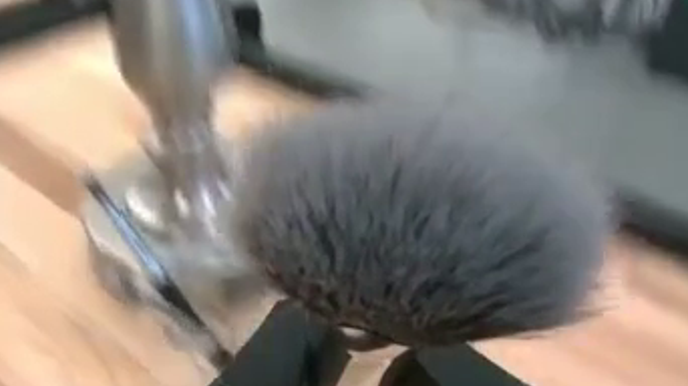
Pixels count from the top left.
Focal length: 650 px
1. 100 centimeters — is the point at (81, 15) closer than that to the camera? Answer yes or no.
Yes
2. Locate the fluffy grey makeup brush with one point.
(421, 240)
